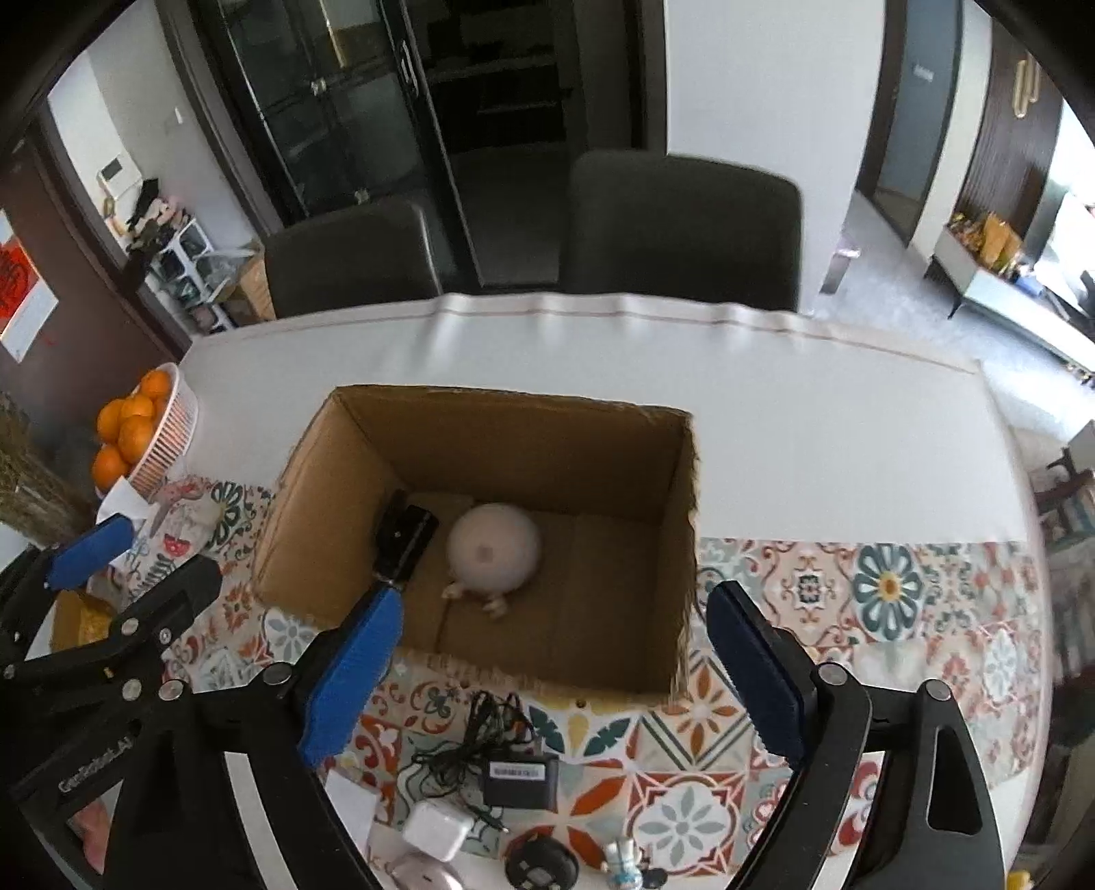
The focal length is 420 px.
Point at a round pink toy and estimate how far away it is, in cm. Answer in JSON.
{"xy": [493, 548], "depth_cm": 30.3}
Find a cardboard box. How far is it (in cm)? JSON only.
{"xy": [478, 438], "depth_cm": 27.0}
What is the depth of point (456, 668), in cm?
16.8
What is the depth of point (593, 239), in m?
0.58
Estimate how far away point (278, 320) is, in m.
0.58
